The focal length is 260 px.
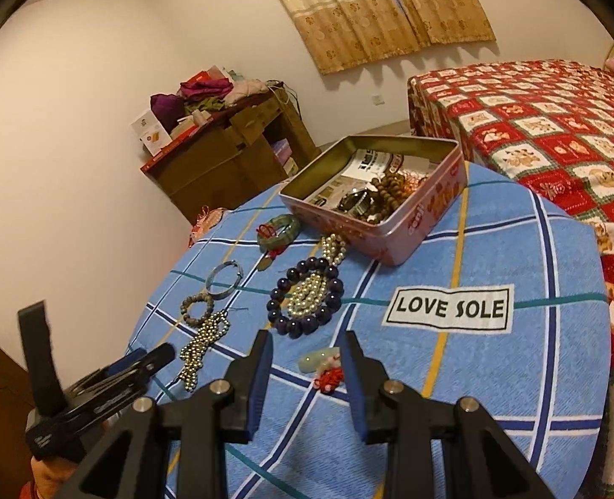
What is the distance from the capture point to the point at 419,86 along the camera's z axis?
2.540 feet

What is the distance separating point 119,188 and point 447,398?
1.495 metres

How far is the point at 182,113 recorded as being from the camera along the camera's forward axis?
1247 mm

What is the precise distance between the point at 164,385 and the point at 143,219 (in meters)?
1.251

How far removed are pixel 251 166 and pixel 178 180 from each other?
1.462ft

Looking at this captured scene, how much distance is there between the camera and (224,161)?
118.2 cm

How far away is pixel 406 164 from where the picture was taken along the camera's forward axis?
315 millimetres

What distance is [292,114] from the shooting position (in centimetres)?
186.8

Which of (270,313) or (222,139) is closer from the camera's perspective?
(270,313)

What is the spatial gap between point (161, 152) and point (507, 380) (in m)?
1.489

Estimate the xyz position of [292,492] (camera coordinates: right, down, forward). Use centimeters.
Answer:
(-0.8, 14.9, 10.7)

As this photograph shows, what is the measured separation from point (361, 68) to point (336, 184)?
1.909 m

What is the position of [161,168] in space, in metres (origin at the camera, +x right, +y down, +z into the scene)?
(-0.808, -0.472, 1.239)

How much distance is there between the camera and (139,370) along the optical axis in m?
0.150

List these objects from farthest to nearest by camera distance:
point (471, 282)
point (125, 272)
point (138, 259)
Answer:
point (138, 259) > point (125, 272) > point (471, 282)

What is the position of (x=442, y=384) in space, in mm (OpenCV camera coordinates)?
(84, 80, 128)

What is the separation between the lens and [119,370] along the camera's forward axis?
0.198 metres

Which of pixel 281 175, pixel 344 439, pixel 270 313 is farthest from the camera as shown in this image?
pixel 281 175

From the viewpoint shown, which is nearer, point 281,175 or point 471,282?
point 471,282

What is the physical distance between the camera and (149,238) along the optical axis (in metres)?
1.218

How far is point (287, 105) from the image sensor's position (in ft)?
5.984

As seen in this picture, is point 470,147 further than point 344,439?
Yes

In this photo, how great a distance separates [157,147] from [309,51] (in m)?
1.370
